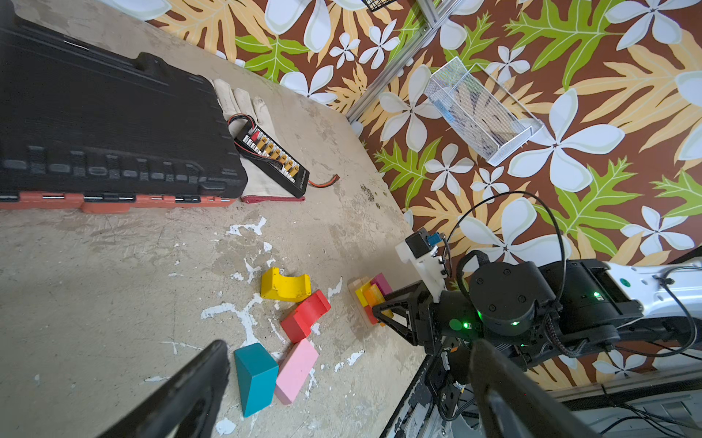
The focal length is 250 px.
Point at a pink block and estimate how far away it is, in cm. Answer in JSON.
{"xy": [296, 367], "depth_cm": 28.1}
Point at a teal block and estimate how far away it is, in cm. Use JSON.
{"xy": [257, 367], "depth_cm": 24.4}
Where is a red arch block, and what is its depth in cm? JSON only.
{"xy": [315, 306], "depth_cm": 33.6}
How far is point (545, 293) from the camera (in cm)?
22.8
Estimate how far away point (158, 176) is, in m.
0.24
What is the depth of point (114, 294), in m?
0.21
